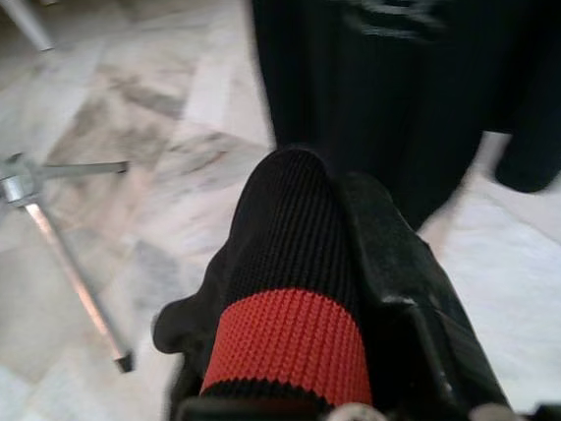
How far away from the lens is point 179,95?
1021 millimetres

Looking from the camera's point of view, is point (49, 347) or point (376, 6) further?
point (49, 347)

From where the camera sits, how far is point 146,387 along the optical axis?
716 mm

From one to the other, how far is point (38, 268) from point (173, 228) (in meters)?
0.309

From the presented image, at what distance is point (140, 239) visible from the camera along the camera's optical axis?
0.852 metres

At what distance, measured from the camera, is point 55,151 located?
987 millimetres

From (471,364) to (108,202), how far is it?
934 millimetres

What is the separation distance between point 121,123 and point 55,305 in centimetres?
46.7

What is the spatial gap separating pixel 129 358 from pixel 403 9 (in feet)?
2.321

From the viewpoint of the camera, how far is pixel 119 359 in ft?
2.354

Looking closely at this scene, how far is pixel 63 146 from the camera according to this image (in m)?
0.994

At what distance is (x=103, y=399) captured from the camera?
71.7cm

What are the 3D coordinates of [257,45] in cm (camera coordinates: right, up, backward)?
(-2.7, 19.2, -46.3)

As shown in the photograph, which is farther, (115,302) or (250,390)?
(115,302)

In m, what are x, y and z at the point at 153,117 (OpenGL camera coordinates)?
(-0.323, 0.236, -1.000)

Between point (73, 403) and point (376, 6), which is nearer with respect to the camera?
point (376, 6)

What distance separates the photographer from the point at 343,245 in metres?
0.064
